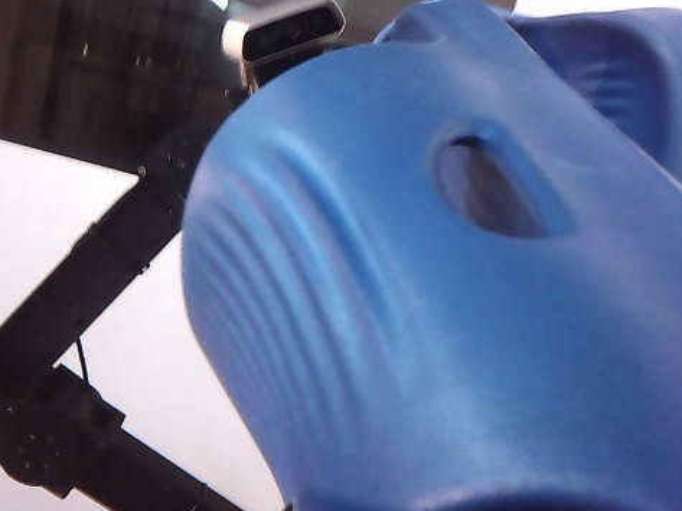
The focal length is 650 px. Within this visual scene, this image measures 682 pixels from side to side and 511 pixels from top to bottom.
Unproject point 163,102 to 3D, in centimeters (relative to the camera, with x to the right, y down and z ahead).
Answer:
(-76.8, -66.5, 292.7)

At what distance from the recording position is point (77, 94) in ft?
9.624

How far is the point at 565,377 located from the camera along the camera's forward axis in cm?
7.4

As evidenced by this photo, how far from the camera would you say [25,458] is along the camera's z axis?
526mm

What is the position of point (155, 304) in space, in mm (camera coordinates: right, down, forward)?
(-253, 67, 919)

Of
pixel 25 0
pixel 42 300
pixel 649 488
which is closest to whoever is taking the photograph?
pixel 649 488

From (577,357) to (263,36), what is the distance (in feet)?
1.254

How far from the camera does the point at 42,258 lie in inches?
40.10

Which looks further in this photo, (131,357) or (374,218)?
(131,357)

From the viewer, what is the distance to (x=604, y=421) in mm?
71

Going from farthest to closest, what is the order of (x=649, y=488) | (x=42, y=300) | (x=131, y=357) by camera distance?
(x=131, y=357), (x=42, y=300), (x=649, y=488)

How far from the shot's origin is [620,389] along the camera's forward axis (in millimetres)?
72

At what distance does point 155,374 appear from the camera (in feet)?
3.085

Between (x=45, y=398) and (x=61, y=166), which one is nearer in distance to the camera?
(x=45, y=398)

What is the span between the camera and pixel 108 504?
1.777 ft

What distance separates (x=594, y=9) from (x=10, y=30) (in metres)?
2.927

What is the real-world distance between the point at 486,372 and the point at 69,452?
524mm

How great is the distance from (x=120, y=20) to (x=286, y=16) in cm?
273.6

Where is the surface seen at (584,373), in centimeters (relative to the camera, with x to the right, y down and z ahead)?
(2.8, 1.4, 7.4)

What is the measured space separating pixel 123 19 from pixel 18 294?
2.164 meters

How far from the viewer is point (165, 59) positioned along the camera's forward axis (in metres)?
2.887

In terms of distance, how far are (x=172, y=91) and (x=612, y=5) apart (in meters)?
2.635

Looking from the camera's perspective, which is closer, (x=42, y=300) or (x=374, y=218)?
(x=374, y=218)
